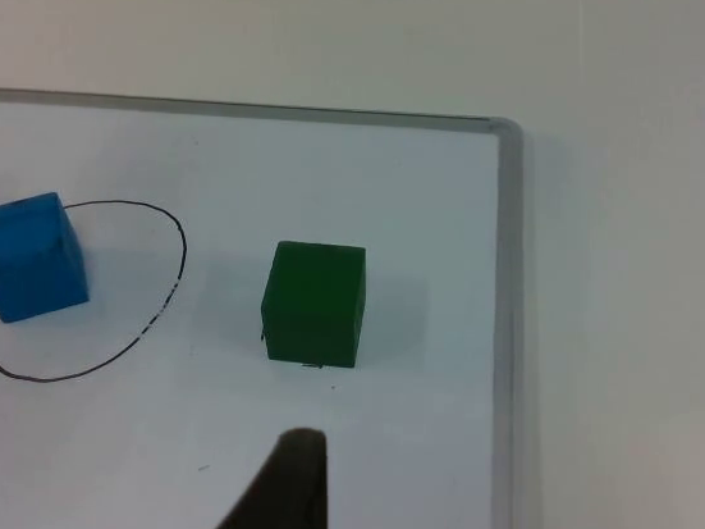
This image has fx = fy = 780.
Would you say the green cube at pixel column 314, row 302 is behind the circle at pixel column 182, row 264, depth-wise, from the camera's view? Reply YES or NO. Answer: NO
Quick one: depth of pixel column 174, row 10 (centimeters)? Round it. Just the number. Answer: 69
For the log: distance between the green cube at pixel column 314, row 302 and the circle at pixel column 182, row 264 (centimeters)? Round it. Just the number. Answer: 13
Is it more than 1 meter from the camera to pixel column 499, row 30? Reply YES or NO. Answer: NO
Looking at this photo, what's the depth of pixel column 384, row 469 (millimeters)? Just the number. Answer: 386
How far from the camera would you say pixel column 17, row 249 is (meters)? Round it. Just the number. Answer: 0.43
